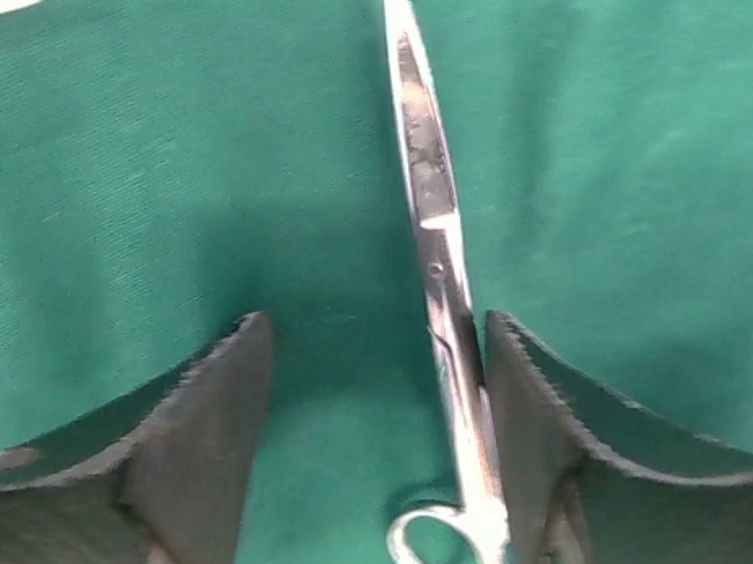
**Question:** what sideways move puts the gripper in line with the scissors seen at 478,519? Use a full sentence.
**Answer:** The side-to-side move that centers the gripper on the scissors seen at 478,519 is 2.6 centimetres right.

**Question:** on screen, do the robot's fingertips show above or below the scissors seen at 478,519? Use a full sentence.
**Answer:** The robot's fingertips appear above the scissors seen at 478,519 in the shot.

